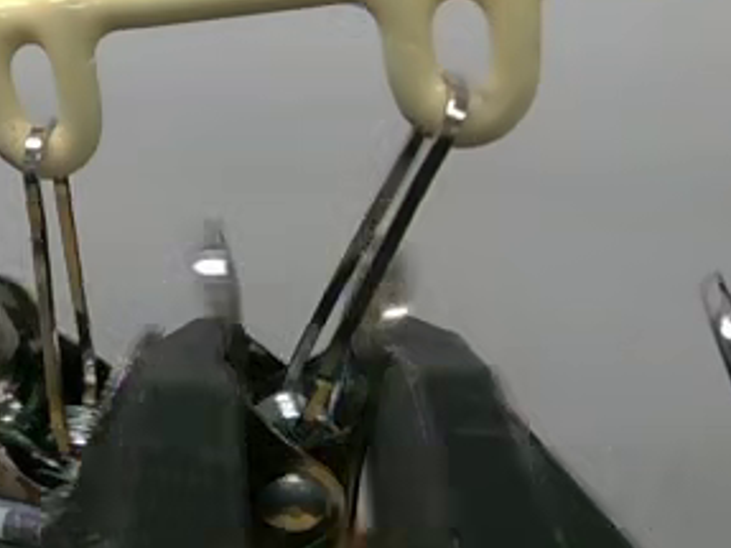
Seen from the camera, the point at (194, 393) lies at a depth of eight centimetres.
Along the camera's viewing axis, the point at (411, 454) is eight centimetres out.
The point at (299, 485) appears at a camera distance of nine centimetres.
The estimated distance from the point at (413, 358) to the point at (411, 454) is one centimetre.
